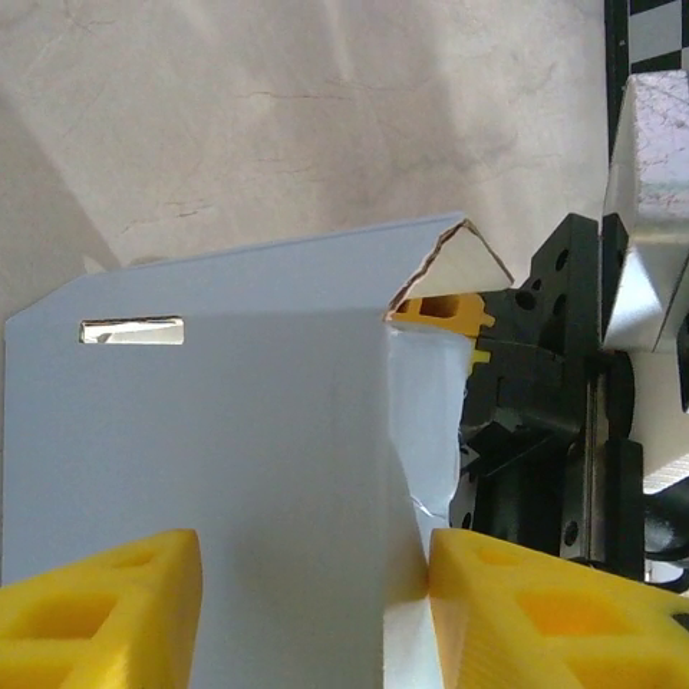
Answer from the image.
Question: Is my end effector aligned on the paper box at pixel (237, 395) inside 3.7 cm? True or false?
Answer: true

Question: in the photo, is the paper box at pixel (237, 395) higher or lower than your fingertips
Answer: higher

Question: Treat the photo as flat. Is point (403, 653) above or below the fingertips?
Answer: below

